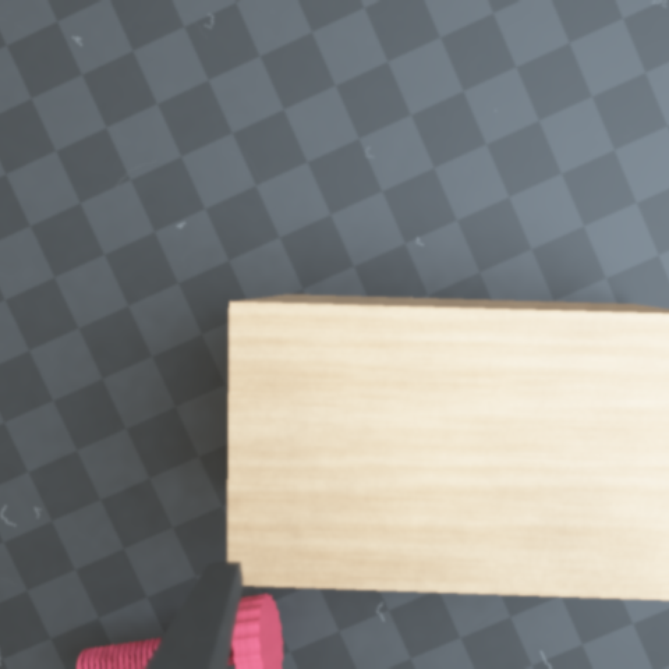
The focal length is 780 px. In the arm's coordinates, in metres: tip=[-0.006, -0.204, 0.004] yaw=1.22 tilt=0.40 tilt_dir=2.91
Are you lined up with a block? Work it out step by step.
Block: pixel (467, 445)
Where the gripper would land: (461, 475)
Offset right in the picture ~ 0.002 m
Offset up in the picture ~ 0.006 m
Picture right, in the arm's axes = (cos(yaw), sin(yaw)) = (cos(1.22), sin(1.22)) = (0.344, 0.939)
Picture up, in the arm's axes = (-sin(yaw), cos(yaw)) = (-0.939, 0.344)
Move = offset right * picture right + offset up * picture up = 0.002 * (0.344, 0.939) + 0.006 * (-0.939, 0.344) = (-0.005, 0.004) m
Goal = tip + move = (-0.006, -0.204) + (-0.005, 0.004) = (-0.011, -0.200) m
Distance to move = sqrt((-0.005)**2 + 0.004**2) = 0.006 m
Lined up (within 0.02 m)? 0.006 < 0.02, so yes
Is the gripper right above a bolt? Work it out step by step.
Bolt: pixel (247, 646)
Where the gripper would land: (461, 475)
Offset right in the picture ~ -0.054 m
Offset up in the picture ~ -0.054 m
Picture right, in the arm's axes = (cos(yaw), sin(yaw)) = (cos(1.22), sin(1.22)) = (0.344, 0.939)
Picture up, in the arm's axes = (-sin(yaw), cos(yaw)) = (-0.939, 0.344)
Move = offset right * picture right + offset up * picture up = -0.054 * (0.344, 0.939) + (-0.054) * (-0.939, 0.344) = (0.032, -0.069) m
Goal = tip + move = (-0.006, -0.204) + (0.032, -0.069) = (0.026, -0.273) m
Distance to move = sqrt(0.032**2 + (-0.069)**2) = 0.076 m
Lined up (within 0.02 m)? 0.076 >= 0.02, so no
